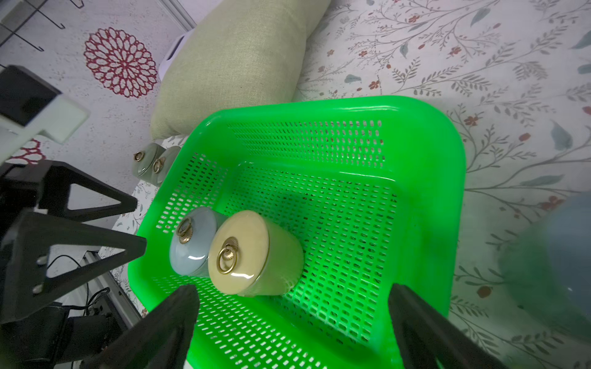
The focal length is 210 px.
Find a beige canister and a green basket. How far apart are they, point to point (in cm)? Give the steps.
Beige canister: at (255, 262), depth ≈ 19.3 cm
Green basket: at (351, 169), depth ≈ 28.1 cm
Difference across the image ≈ 14.3 cm
Depth difference = 28.1 − 19.3 = 8.8 cm
Distance = √(difference across the image² + depth difference²) = √(14.3² + 8.8²) = 16.8 cm
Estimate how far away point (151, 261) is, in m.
0.298
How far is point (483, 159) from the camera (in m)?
0.222
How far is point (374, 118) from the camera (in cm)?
20.5
